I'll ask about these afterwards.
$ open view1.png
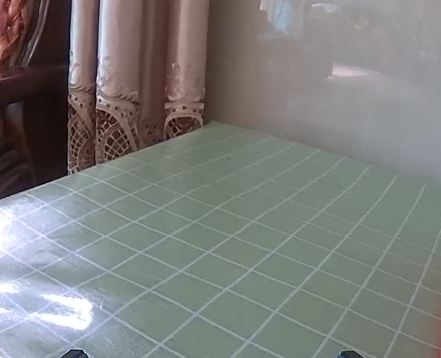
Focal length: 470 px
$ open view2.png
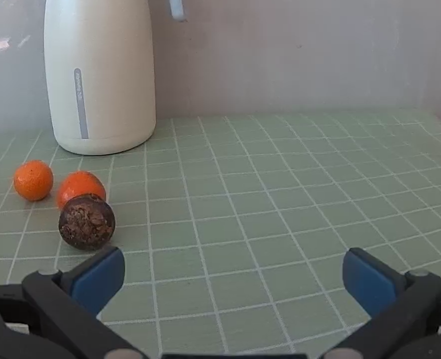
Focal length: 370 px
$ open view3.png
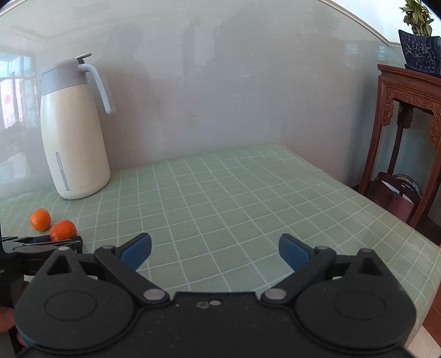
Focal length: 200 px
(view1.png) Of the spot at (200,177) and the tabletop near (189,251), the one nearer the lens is the tabletop near (189,251).
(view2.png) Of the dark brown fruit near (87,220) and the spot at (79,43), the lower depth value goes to the dark brown fruit near (87,220).
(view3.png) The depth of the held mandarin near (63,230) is 8 in.
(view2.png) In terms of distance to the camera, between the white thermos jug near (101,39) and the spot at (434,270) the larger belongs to the white thermos jug near (101,39).
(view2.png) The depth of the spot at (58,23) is 14 in.
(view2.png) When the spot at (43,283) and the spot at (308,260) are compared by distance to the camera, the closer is the spot at (43,283).
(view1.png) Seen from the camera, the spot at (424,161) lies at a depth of 23 in.
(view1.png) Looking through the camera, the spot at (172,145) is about 23 in away.
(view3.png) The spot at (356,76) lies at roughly 24 in from the camera.
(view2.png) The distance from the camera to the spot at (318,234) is 12 in.
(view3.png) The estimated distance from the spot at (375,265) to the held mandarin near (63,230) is 12 in.
